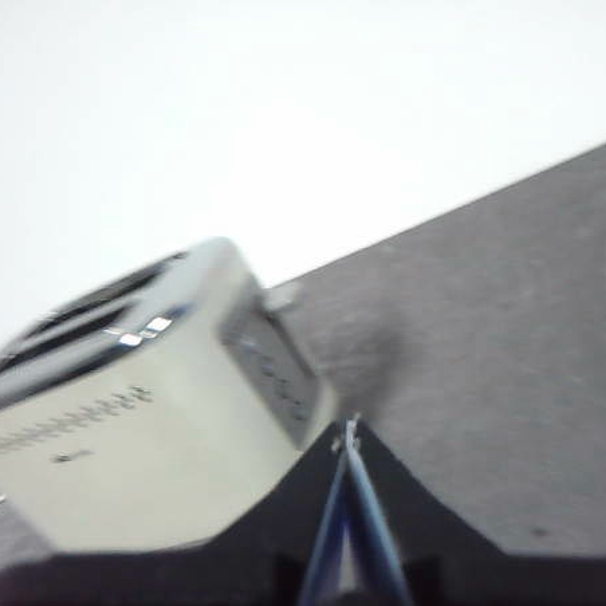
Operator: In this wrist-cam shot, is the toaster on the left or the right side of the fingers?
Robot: left
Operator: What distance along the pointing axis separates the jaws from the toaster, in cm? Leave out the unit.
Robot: 21.9
